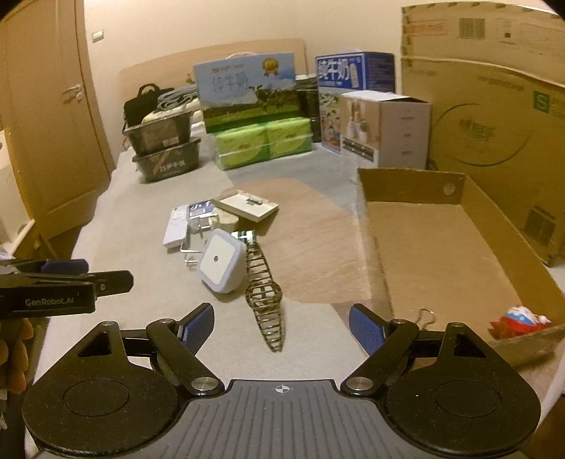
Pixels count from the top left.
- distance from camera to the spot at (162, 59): 1274 mm
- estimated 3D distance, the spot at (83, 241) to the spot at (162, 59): 1481 mm
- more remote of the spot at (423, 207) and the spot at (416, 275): The spot at (423, 207)
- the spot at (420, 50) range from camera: 353 mm
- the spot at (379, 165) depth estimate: 428 mm
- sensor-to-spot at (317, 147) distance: 742 mm
